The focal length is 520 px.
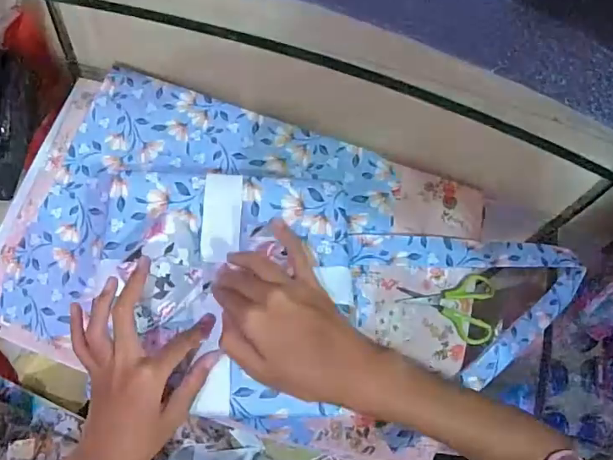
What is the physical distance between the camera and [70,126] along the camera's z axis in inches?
21.49

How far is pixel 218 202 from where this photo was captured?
17.89 inches

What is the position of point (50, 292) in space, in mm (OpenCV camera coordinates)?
(-259, 66, 483)

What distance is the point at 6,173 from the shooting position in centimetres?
49.6

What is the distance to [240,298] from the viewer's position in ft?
1.246

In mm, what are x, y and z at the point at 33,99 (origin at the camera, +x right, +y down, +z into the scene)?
(-308, -152, 524)

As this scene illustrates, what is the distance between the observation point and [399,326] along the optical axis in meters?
0.536

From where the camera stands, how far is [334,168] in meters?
0.577

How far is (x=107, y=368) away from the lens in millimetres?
345

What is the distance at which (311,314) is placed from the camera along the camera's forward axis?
349mm

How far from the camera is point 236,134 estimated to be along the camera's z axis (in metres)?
0.576

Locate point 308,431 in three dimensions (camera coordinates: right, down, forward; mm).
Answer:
(8, 202, 499)
